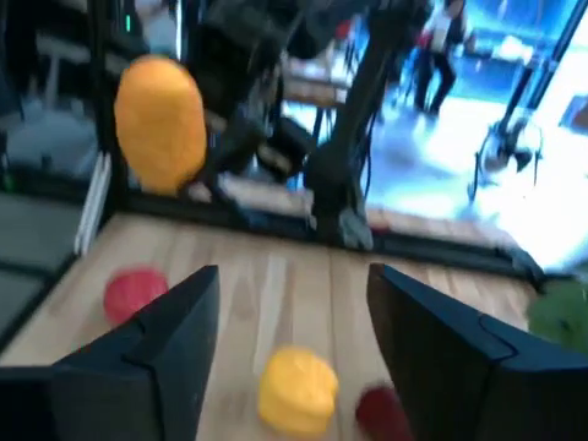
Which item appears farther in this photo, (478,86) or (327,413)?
(478,86)

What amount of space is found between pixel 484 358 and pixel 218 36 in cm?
28.3

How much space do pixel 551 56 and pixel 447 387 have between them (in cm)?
455.2

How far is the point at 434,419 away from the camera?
7.7cm

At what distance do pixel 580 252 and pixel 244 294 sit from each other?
2.707 m

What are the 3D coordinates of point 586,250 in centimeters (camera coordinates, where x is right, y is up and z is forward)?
(181.4, -18.7, 260.3)

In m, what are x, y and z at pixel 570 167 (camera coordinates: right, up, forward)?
(2.463, 0.478, 3.721)

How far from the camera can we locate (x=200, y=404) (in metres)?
0.086

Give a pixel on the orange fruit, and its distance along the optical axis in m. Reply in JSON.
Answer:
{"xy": [159, 123], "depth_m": 0.210}

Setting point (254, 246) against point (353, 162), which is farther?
point (254, 246)

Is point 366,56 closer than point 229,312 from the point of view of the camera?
No

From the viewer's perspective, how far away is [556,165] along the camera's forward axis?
3686 mm

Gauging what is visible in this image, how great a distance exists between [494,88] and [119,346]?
4.498 metres

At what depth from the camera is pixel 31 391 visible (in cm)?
3.3

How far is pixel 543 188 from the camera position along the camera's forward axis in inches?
131.62

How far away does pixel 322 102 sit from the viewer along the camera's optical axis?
6.403 ft

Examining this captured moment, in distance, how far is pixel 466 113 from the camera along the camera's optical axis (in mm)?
4086

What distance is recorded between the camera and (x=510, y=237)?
0.812 metres
